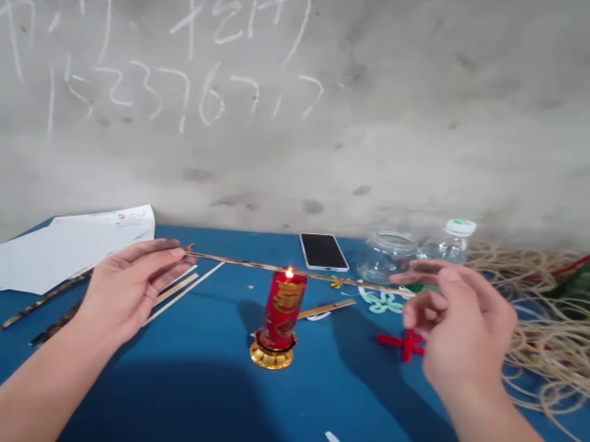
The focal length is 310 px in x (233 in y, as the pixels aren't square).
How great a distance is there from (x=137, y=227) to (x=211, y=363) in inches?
17.38

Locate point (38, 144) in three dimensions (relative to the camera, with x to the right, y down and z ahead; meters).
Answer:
(-0.560, -0.223, 0.601)

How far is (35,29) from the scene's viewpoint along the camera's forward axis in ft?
1.608

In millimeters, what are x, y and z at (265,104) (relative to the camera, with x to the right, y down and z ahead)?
(-60, -293, 604)

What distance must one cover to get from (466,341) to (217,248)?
0.495 metres

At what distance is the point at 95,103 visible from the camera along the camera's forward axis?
1.861ft

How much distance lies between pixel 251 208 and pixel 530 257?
21.38 inches

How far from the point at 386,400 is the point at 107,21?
836mm

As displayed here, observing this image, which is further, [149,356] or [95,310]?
[149,356]

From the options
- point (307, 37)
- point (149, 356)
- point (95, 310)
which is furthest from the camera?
point (307, 37)

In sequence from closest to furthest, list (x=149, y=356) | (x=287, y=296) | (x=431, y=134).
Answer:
(x=287, y=296) < (x=149, y=356) < (x=431, y=134)

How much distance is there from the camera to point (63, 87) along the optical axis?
0.544 metres

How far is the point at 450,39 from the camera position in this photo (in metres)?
0.566

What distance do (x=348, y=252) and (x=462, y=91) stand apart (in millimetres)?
429

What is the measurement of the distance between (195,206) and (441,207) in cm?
56.2

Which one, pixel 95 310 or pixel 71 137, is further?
pixel 71 137

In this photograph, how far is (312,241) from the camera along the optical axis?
2.336 ft

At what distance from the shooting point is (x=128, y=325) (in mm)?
265

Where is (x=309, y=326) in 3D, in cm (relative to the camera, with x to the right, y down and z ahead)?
(1.9, 20.0, 43.9)

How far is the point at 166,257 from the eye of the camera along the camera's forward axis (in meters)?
0.290

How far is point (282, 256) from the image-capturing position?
0.628 m

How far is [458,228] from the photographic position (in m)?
0.471
